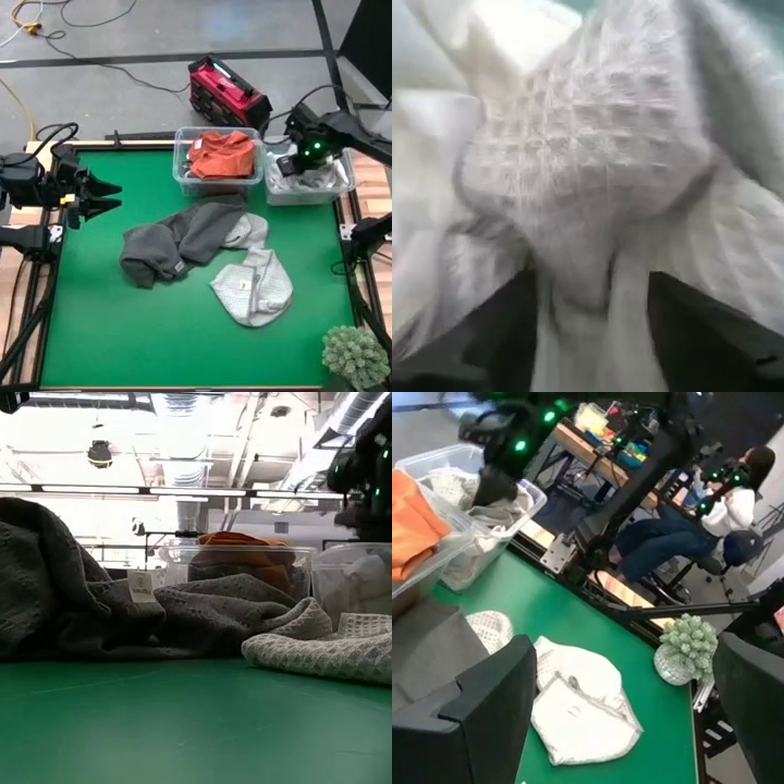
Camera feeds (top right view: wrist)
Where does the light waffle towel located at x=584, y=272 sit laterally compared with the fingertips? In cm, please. My estimate is 0.2 centimetres left.
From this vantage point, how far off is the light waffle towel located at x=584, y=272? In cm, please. About 11.4 centimetres from the camera.
